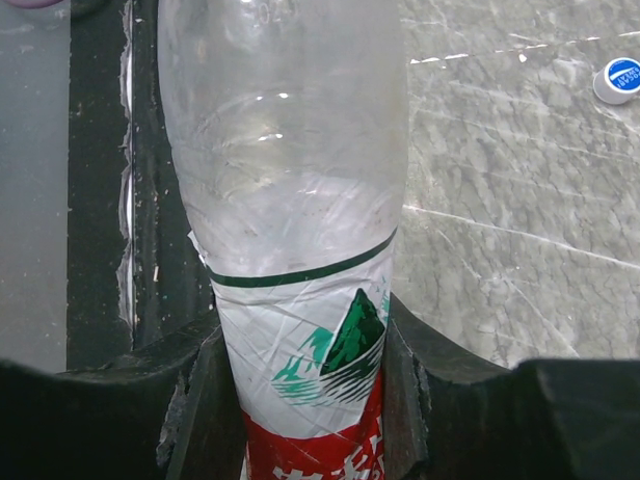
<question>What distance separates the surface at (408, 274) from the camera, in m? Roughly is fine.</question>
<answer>Roughly 0.30 m.</answer>
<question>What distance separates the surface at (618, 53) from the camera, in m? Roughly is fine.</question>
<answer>Roughly 0.31 m.</answer>
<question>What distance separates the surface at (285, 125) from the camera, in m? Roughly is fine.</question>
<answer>Roughly 0.08 m.</answer>
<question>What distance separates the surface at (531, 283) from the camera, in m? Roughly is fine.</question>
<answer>Roughly 0.28 m.</answer>
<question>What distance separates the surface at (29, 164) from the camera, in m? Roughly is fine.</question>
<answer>Roughly 0.34 m.</answer>
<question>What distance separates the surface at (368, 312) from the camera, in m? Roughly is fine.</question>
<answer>Roughly 0.09 m.</answer>
